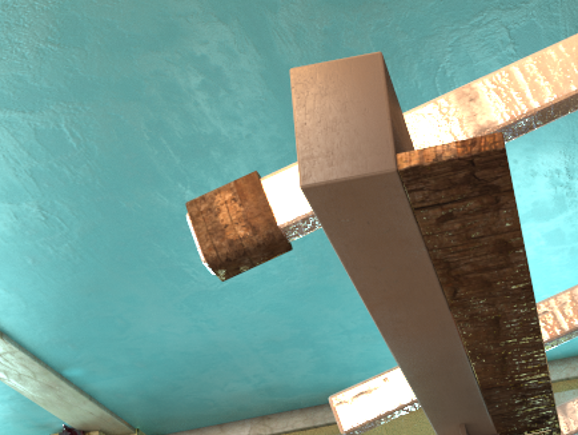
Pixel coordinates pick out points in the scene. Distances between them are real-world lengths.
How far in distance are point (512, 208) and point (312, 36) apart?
3.01 meters

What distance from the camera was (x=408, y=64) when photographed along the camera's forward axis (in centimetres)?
526

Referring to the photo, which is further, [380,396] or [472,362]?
[380,396]

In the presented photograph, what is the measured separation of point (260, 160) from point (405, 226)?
375 centimetres

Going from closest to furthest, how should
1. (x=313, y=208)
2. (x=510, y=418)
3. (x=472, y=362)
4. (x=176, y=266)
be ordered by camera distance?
(x=313, y=208) → (x=472, y=362) → (x=510, y=418) → (x=176, y=266)

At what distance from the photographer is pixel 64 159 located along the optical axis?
5.75 meters

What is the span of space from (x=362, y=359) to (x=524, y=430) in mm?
5037

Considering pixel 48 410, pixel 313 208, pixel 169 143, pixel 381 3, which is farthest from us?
pixel 48 410

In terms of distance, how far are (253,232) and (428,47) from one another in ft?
9.57

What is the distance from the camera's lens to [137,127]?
5.55 meters

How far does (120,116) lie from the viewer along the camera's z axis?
547 cm

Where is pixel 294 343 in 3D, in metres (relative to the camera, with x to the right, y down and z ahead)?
(0.07, 0.89, 8.01)

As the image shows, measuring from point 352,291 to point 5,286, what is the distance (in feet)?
6.89

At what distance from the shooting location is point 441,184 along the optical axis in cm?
204

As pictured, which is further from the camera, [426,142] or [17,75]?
[17,75]

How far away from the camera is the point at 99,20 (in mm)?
4862

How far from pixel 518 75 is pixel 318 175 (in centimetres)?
66

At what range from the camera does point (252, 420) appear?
9280mm

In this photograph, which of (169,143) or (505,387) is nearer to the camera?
(505,387)

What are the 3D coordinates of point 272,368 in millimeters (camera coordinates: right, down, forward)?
(-87, 1117, 8395)

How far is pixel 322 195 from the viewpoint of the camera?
2044mm

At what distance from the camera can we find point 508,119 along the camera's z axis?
241 cm

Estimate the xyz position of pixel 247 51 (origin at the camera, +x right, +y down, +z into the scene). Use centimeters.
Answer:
(-18, -72, 510)
